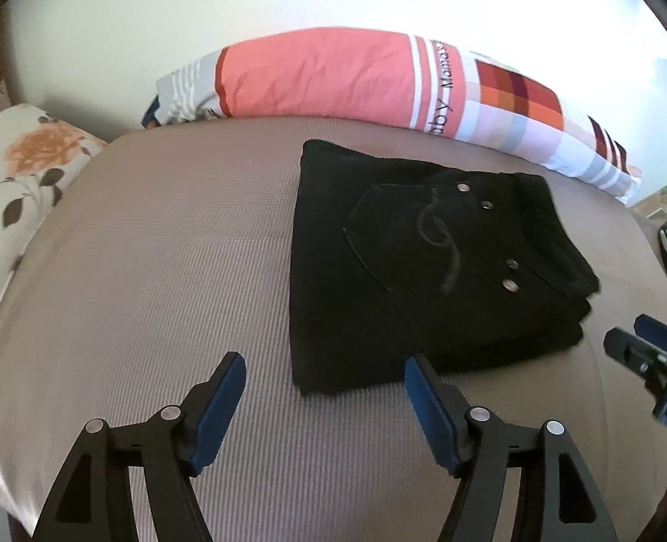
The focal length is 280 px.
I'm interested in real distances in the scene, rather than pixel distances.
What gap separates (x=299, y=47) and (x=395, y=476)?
498mm

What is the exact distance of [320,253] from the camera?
0.653 feet

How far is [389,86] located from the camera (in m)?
0.333

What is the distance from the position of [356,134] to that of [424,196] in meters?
0.189

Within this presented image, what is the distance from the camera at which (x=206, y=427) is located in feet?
0.223

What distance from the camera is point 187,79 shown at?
1.151 feet

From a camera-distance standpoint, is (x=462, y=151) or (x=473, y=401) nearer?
(x=473, y=401)

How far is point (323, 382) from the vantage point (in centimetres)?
15.5

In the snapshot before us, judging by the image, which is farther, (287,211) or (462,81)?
(462,81)

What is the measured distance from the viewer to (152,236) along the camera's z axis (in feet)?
0.779

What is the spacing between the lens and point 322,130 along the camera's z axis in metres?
0.371

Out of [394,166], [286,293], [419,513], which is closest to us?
[419,513]

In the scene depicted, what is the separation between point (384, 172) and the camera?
245 millimetres

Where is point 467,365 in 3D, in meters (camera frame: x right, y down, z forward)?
(0.091, 0.063, 0.168)

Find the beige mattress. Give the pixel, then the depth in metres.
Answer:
[162,270], 0.214 metres

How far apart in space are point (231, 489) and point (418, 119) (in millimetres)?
469

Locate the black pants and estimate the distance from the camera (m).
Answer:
(424, 265), 0.197 m

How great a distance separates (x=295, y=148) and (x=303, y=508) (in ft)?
1.209

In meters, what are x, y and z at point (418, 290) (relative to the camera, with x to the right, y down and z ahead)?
(0.057, 0.013, 0.185)

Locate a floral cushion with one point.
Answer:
[2,178]
